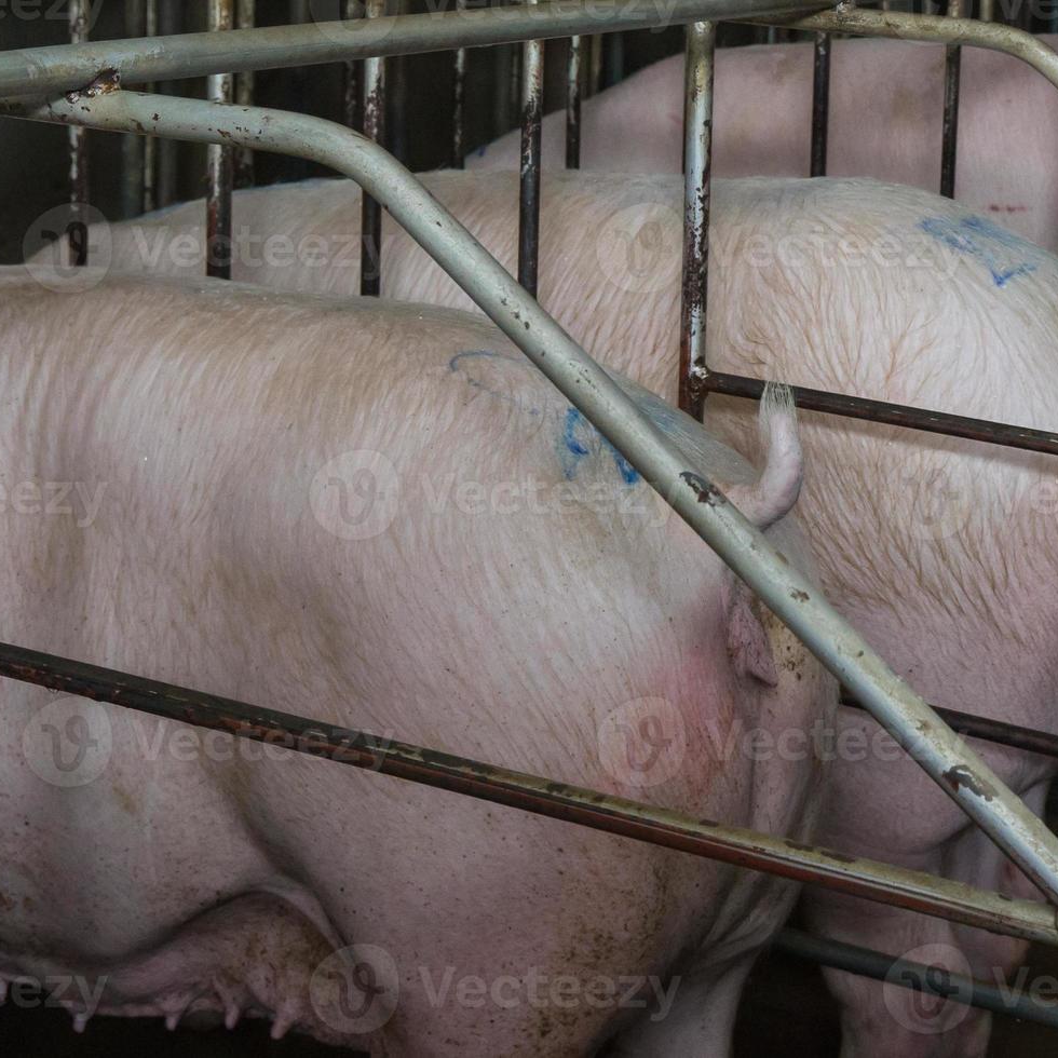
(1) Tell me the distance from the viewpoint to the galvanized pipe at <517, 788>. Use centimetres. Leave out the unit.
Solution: 174.1
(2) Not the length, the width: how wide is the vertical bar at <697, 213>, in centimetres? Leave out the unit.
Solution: 1.9
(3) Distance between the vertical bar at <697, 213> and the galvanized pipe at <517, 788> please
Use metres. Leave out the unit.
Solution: 0.717
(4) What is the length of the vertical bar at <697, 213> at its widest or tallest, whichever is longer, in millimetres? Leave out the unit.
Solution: 331
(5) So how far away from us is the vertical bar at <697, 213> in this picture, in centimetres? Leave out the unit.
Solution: 230.3
